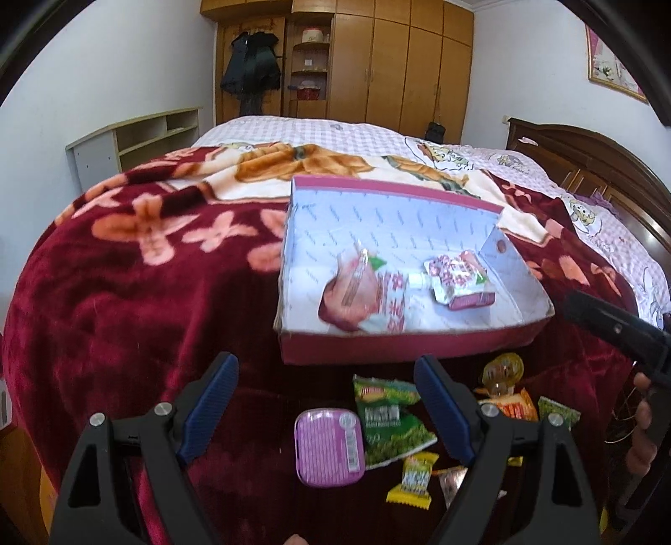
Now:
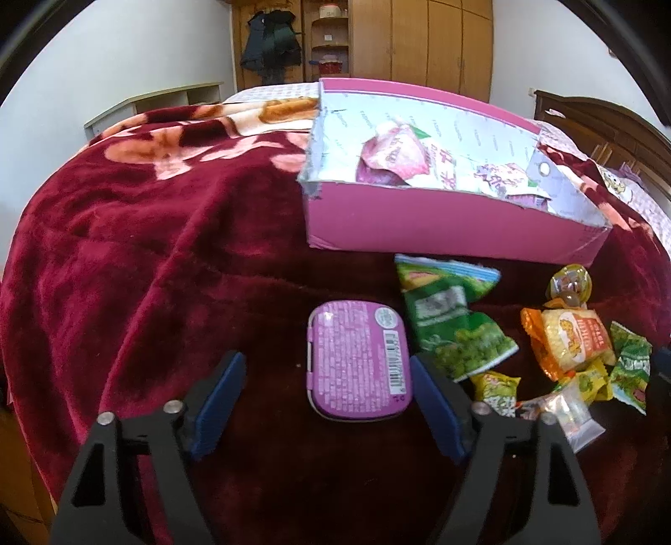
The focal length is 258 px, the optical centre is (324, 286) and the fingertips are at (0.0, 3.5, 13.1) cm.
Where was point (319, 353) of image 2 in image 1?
[302, 449]
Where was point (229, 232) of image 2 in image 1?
[219, 346]
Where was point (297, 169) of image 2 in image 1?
[270, 271]
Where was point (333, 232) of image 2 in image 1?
[302, 358]
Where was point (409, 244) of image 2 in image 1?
[362, 361]
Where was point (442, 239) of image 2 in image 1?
[388, 357]
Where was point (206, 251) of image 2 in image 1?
[203, 364]
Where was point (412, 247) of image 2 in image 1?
[365, 362]
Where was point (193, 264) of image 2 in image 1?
[195, 379]
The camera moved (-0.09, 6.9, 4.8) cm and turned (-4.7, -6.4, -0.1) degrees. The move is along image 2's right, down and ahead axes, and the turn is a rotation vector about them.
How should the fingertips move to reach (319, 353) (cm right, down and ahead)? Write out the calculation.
In image 1: (302, 449)
Lens distortion: too large to triangulate
Estimated depth: about 11.1 cm
Right of the camera = (x - centre x) * depth / focal length = (319 - 324) * 11.1 / 258 = -0.2 cm
Down from the camera = (y - centre y) * depth / focal length = (353 - 286) * 11.1 / 258 = 2.9 cm
Offset = (right, down, depth) - fingertips = (-0.2, 2.9, 11.1) - (0.0, 3.5, 13.1) = (-0.2, -0.6, -2.0) cm
If I closed now, would that point be between the fingertips? maybe
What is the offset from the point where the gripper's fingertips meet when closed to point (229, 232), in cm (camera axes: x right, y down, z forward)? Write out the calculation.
In image 1: (219, 346)
Lens distortion: too large to triangulate
Estimated depth: about 15.9 cm
Right of the camera: about -6.2 cm
Down from the camera: about -3.6 cm
Offset = (right, down, depth) - fingertips = (-6.2, -3.6, 15.9) - (0.0, 3.5, 13.1) = (-6.2, -7.1, 2.8) cm
If I closed now, would that point be between the fingertips? no
